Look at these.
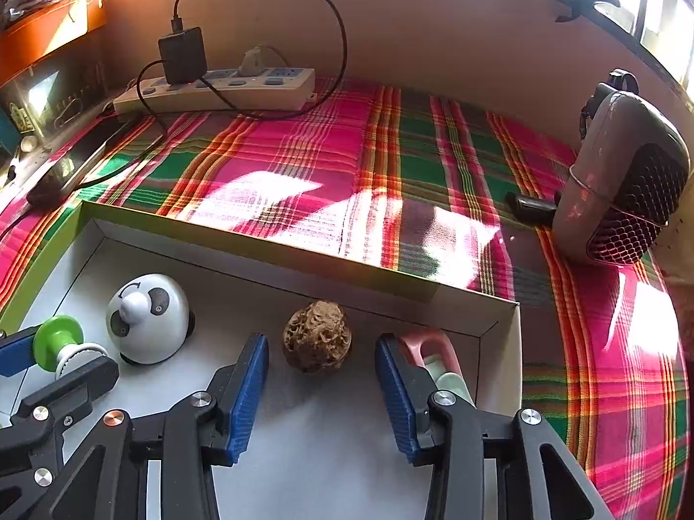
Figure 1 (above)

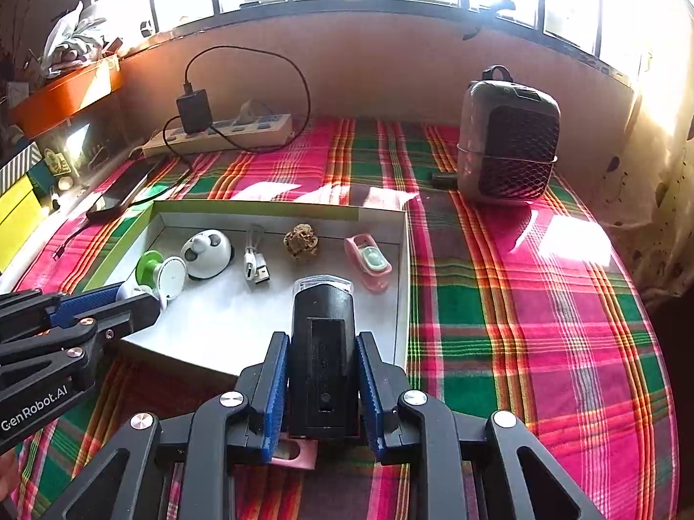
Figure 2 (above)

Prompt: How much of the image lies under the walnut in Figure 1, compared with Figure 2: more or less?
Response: Less

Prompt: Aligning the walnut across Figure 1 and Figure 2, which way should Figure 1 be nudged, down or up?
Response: Up

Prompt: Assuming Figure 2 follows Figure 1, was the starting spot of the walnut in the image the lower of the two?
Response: Yes

